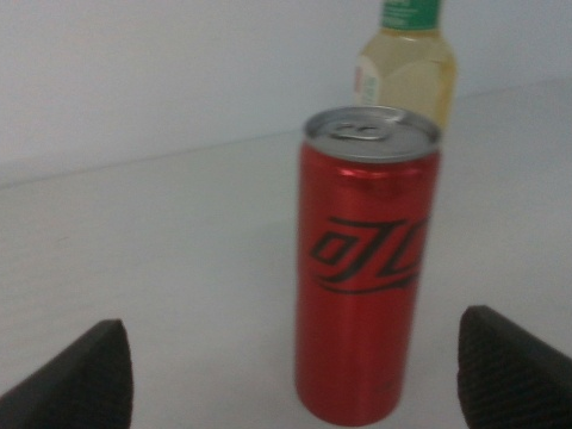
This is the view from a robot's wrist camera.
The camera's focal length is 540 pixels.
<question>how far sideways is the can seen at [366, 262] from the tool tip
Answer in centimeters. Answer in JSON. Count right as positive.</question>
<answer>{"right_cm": 3.1}</answer>
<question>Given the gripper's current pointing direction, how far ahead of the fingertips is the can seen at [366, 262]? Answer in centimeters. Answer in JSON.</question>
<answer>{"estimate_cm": 9.6}</answer>
